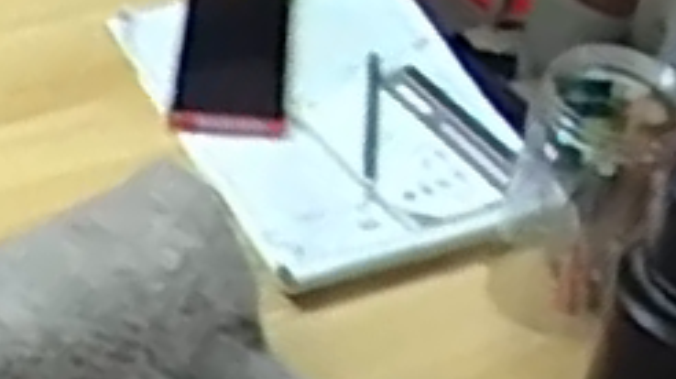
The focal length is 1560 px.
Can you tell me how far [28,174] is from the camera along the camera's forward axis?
98.0 centimetres

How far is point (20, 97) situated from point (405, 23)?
0.26 meters

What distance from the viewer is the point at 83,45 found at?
104.8 centimetres

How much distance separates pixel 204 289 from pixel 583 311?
0.23 meters

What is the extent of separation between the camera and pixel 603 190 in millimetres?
837

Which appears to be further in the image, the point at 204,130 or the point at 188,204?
the point at 204,130

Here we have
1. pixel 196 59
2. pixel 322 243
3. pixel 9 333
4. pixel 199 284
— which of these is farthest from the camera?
pixel 196 59

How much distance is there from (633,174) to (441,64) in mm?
259

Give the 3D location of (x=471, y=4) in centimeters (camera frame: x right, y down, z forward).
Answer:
(14.5, -20.1, 171.5)

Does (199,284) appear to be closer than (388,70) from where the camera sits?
Yes

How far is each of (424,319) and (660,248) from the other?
0.27m

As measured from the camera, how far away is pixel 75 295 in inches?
27.77

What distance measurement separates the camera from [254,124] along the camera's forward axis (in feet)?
3.27

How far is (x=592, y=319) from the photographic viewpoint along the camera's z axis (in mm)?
891

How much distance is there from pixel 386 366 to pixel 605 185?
0.15 metres

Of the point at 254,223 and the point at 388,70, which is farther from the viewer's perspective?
the point at 388,70

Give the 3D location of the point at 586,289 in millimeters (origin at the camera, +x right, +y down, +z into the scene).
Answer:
(141, 57, 885)

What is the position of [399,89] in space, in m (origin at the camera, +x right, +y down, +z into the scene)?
(0.041, -0.066, 1.038)

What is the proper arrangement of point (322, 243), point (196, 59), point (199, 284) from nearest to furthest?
1. point (199, 284)
2. point (322, 243)
3. point (196, 59)

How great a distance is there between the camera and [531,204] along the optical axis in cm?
94.6

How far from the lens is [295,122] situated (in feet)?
3.33

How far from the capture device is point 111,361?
71.0 cm

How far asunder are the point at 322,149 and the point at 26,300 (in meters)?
0.34
